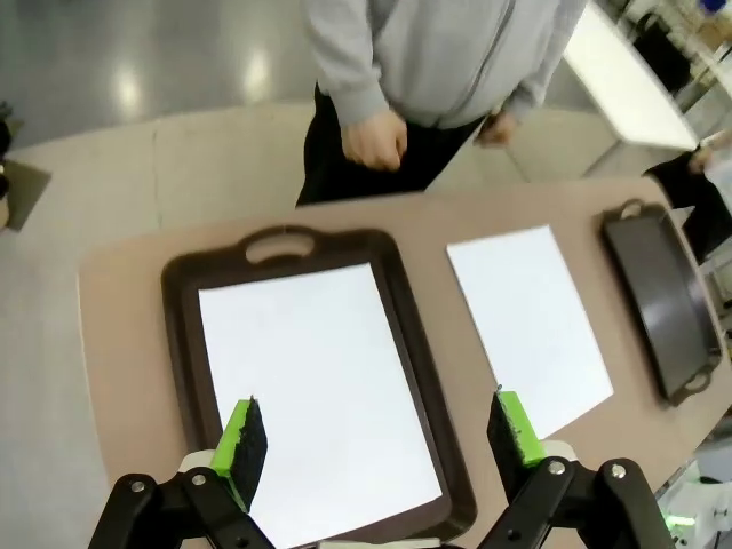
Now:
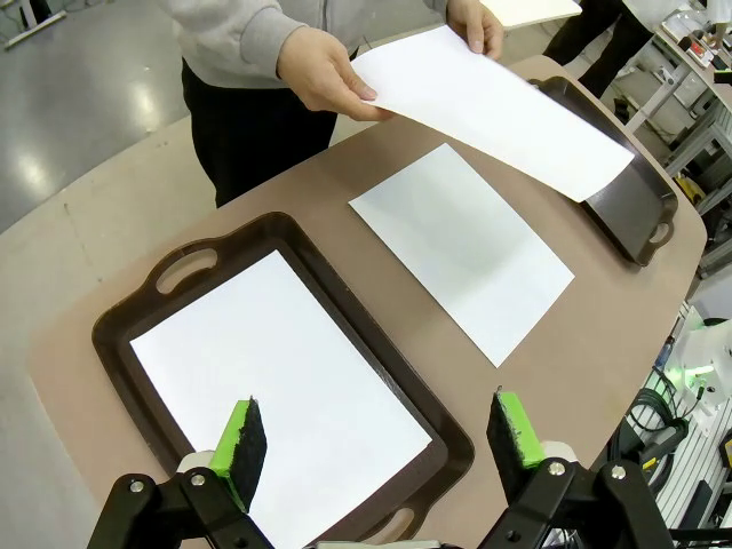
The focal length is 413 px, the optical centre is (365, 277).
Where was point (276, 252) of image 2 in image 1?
[367, 265]
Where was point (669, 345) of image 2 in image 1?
[664, 489]
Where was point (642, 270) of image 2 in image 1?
[670, 409]
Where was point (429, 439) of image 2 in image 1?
[439, 493]
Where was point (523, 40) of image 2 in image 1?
[627, 153]
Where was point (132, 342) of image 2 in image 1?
[200, 292]
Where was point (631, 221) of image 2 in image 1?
[677, 361]
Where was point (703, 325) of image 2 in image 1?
[699, 480]
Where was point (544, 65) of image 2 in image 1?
[650, 189]
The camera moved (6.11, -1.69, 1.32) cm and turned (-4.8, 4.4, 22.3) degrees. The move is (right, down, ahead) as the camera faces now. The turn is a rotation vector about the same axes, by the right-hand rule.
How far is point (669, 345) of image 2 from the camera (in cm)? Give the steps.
Match in image 1: (664, 489)
Lens distortion: too large to triangulate
Depth ≈ 73.5 cm
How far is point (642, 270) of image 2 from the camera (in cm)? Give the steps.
Match in image 1: (670, 409)
Lens distortion: too large to triangulate
Depth ≈ 63.0 cm
